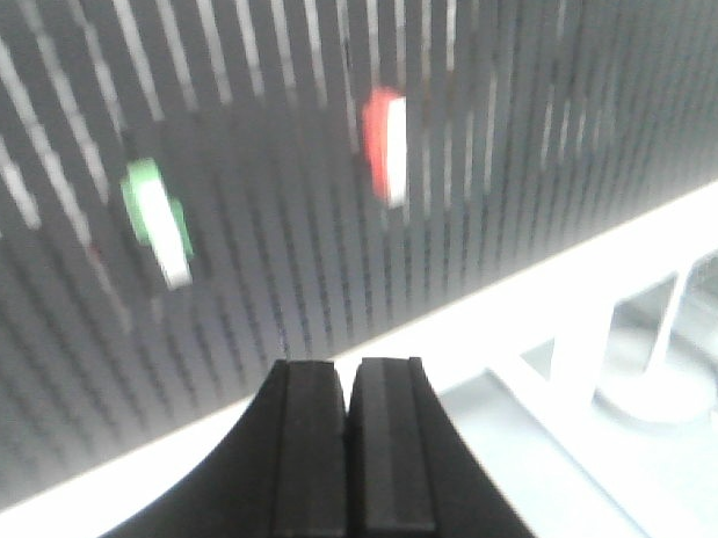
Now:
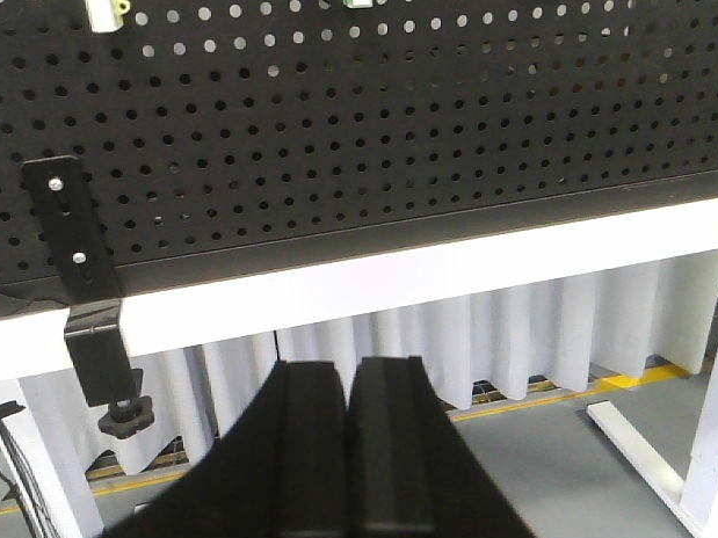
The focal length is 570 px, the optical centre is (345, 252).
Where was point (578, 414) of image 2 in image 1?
hidden
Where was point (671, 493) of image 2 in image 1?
[538, 403]
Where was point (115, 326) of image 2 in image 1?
out of view
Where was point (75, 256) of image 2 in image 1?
out of view
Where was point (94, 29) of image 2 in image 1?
out of view
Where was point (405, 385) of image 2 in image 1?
on the gripper
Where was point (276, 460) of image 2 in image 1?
on the gripper
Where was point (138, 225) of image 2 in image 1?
out of view
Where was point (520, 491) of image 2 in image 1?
hidden
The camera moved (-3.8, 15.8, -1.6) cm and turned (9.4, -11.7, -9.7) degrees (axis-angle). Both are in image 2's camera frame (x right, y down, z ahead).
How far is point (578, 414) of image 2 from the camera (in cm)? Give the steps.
Match in image 1: hidden, so can't triangulate
Estimated depth ≈ 139.5 cm
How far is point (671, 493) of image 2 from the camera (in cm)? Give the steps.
Match in image 1: (538, 403)
Lens distortion: small
Corrected for the turn = (538, 403) rotated by (-9.4, 11.7, 9.7) degrees = (655, 577)
Shift in y = 577 - 493 = 84 px
Pixels from centre = 577 - 252 = 325 px
Depth = (focal length · move down - pixels from centre · move ahead) / shift = (570 · 15.8 - 325 · (-1.6)) / 84 = (9006 - (-520)) / 84 = 9526 / 84 = 113.4 cm
